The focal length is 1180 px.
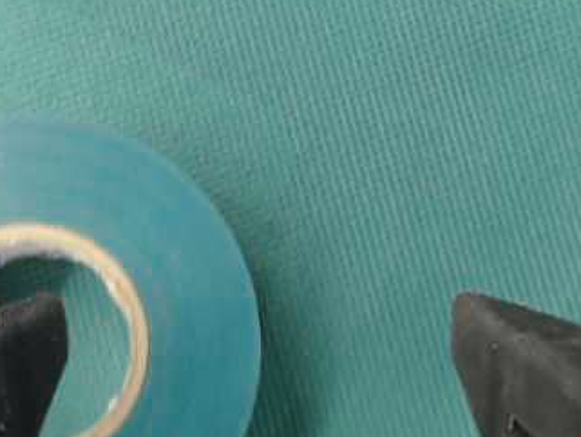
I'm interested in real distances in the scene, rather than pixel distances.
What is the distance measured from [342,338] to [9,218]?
59 mm

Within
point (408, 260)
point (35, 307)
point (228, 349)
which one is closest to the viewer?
point (35, 307)

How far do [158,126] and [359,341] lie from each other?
5.1 cm

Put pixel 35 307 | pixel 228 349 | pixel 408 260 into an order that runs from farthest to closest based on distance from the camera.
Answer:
pixel 408 260 → pixel 228 349 → pixel 35 307

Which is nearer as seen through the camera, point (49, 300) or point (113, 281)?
point (49, 300)

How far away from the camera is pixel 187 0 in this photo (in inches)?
8.16

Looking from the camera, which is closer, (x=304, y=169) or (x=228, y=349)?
(x=228, y=349)

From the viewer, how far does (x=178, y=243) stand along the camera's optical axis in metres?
0.184

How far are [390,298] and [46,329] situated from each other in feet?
0.239

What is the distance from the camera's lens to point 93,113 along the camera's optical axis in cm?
20.3

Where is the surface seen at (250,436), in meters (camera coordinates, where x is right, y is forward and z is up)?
(-0.007, 0.197, -0.037)

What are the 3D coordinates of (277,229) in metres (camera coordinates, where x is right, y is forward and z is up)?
(-0.002, 0.202, -0.002)

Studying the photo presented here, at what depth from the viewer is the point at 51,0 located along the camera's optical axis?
0.675 ft

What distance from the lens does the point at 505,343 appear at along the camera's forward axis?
0.436ft

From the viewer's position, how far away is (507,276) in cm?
20.3

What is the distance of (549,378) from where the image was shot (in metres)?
0.118

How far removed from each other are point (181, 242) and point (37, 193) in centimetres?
2.4

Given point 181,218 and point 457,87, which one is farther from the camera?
point 457,87

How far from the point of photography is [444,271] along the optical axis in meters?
0.202

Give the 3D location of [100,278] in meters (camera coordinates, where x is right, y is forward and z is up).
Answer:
(-0.032, 0.196, -0.010)

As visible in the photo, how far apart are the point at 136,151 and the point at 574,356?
89mm

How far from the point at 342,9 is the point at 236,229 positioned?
0.141ft

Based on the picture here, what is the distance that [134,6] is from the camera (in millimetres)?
206
